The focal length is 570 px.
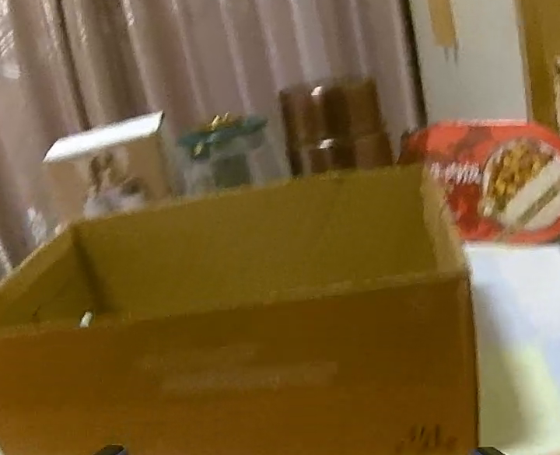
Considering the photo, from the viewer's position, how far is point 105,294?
553 mm

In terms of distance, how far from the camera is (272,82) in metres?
1.50

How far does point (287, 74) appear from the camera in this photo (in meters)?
1.47

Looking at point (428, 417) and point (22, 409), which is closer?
point (428, 417)

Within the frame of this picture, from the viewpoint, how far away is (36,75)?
1528 millimetres

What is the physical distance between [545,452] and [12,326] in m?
0.39

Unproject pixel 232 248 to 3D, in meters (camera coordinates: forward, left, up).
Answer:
(0.518, 0.042, -0.018)

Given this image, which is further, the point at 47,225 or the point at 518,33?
the point at 47,225

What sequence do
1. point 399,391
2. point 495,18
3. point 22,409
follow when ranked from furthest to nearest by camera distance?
point 495,18 → point 22,409 → point 399,391

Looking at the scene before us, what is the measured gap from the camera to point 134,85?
1.51m

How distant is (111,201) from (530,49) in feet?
1.72

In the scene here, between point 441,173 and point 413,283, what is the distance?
367mm

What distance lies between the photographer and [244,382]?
31.4 centimetres

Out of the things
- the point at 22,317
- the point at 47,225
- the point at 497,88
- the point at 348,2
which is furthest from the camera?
the point at 47,225

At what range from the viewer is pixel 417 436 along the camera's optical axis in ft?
1.04

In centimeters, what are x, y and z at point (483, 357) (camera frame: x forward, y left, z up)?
(42.0, -15.6, -9.7)

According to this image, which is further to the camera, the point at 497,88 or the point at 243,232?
the point at 497,88

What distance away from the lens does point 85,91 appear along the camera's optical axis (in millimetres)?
1452

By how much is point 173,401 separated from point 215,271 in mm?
212

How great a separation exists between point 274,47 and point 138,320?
4.154 feet

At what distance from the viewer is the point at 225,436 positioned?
33.3 centimetres

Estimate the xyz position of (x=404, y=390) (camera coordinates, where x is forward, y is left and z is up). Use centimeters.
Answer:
(30.4, -6.8, -8.8)

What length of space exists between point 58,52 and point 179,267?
119.2 cm
